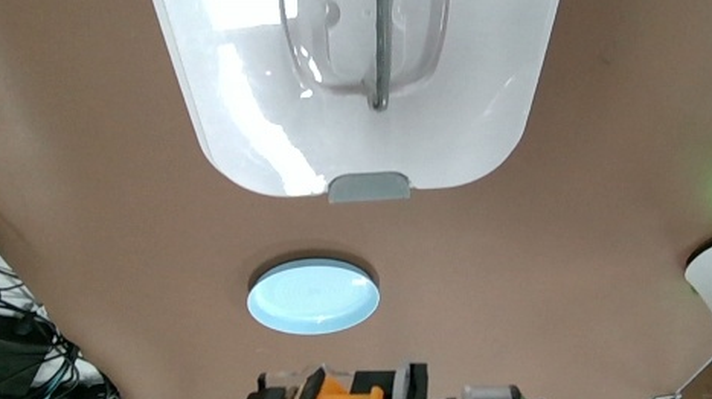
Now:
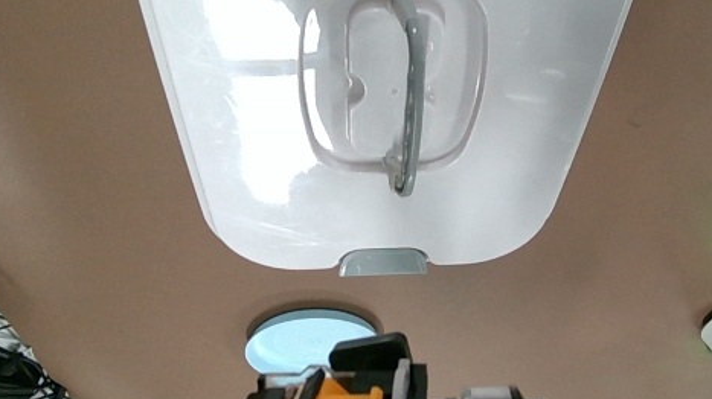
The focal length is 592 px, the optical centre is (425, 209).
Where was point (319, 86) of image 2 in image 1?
[299, 10]
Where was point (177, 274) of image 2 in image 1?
[179, 226]
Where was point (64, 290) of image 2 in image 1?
[73, 245]
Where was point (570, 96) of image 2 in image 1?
[530, 14]
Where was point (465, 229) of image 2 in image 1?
[442, 151]
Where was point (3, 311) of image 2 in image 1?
[16, 269]
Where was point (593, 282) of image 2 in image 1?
[578, 224]
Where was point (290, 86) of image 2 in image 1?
[272, 10]
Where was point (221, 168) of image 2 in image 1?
[214, 94]
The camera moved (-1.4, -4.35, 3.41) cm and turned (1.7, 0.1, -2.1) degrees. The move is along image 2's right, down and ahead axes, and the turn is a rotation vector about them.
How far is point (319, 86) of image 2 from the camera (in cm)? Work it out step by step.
Match in image 1: (299, 10)
Lens distortion: small
Corrected for the turn = (299, 10) rotated by (-1.7, -0.1, 2.1) degrees = (306, 25)
Disparity in y = 25 - 86 = -61 px
Pixels from centre = 25 - 209 = -184 px
Depth = (focal length * move down - pixels from centre * move ahead) / disparity = (592 * (-4.35) - (-184) * 3.41) / (-61) = (-2575.2 - (-627.44)) / (-61) = -1947.76 / (-61) = 31.9 cm
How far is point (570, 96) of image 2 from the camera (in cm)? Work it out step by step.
Match in image 1: (530, 14)
Lens distortion: small
Corrected for the turn = (530, 14) rotated by (-1.7, -0.1, 2.1) degrees = (535, 37)
Disparity in y = 37 - 96 = -59 px
Pixels from centre = 37 - 209 = -172 px
Depth = (focal length * move down - pixels from centre * move ahead) / disparity = (592 * (-4.35) - (-172) * 3.41) / (-59) = (-2575.2 - (-586.52)) / (-59) = -1988.68 / (-59) = 33.7 cm
